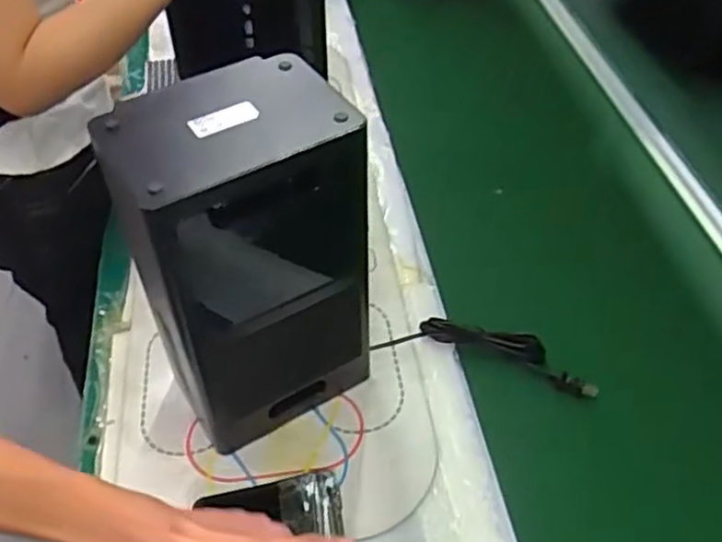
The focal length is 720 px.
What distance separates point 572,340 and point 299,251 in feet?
4.921

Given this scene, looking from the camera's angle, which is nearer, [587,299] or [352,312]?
[352,312]

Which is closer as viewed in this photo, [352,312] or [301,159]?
[301,159]

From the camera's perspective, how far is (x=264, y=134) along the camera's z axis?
1.856 ft

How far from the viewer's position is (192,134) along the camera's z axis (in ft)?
1.898

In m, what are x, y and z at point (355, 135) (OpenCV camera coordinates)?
(-0.004, -0.104, 0.550)

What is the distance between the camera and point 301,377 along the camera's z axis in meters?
0.739

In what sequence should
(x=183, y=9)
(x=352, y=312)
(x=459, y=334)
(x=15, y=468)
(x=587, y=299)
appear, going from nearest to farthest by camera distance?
(x=15, y=468) < (x=352, y=312) < (x=459, y=334) < (x=183, y=9) < (x=587, y=299)

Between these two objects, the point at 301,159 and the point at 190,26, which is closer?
the point at 301,159

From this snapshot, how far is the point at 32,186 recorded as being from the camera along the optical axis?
0.900 meters

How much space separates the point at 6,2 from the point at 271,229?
15.58 inches

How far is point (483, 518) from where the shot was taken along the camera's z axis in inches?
27.87

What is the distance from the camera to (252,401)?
28.83 inches

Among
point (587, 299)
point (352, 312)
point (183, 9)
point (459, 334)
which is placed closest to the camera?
point (352, 312)

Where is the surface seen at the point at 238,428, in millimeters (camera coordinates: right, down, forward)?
(-128, 165, 755)

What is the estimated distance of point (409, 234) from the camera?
99.8cm

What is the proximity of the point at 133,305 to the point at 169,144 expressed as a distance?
0.369 m

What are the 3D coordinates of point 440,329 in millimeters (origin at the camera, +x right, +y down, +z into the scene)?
(95, 69, 856)

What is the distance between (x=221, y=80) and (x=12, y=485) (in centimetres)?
35.7

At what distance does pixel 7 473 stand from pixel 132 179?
22.1 centimetres

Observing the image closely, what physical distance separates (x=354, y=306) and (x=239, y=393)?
14.7cm

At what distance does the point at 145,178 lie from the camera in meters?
0.535

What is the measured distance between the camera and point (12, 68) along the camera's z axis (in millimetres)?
774
